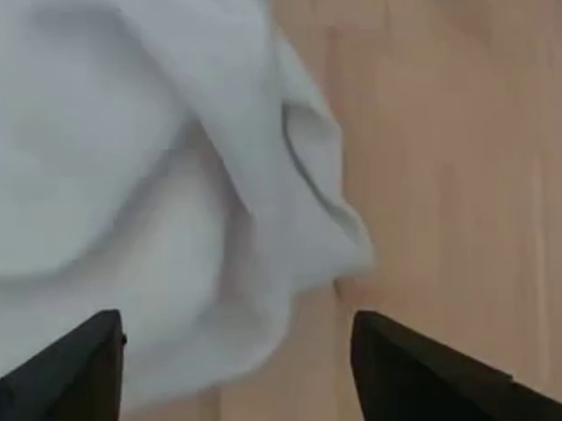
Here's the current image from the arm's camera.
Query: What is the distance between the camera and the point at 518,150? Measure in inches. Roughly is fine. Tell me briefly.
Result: It's 10 inches away.
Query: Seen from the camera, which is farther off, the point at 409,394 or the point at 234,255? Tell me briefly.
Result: I'd go with the point at 234,255.
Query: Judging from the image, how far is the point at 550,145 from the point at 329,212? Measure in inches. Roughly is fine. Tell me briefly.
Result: I get 4 inches.
